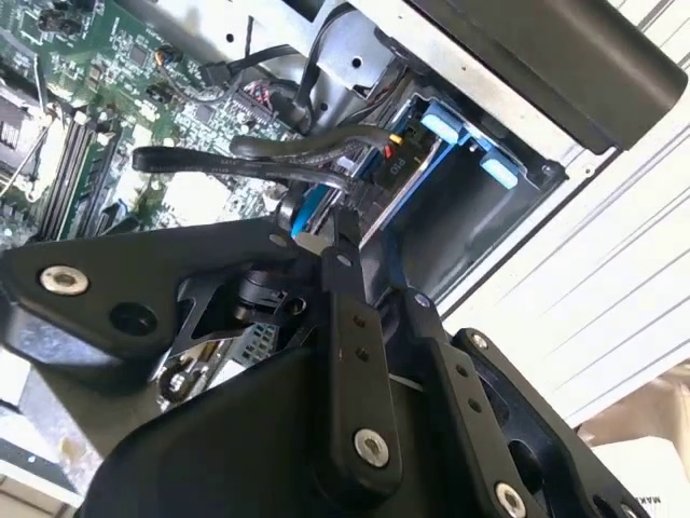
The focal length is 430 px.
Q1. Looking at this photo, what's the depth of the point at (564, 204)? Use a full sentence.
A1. The point at (564, 204) is at a depth of 0.169 metres.

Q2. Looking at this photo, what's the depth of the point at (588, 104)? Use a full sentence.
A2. The point at (588, 104) is at a depth of 0.147 metres.

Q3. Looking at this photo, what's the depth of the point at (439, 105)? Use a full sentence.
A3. The point at (439, 105) is at a depth of 0.172 metres.

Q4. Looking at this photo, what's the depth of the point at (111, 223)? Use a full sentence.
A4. The point at (111, 223) is at a depth of 0.368 metres.

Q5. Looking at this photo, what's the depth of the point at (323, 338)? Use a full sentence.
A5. The point at (323, 338) is at a depth of 0.086 metres.

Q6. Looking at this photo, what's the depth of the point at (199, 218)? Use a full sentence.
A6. The point at (199, 218) is at a depth of 0.357 metres.

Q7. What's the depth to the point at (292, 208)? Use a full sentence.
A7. The camera's distance to the point at (292, 208) comes out to 0.237 metres.

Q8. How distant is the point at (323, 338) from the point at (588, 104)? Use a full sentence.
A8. Going straight from the point at (588, 104) to the point at (323, 338) covers 0.128 metres.

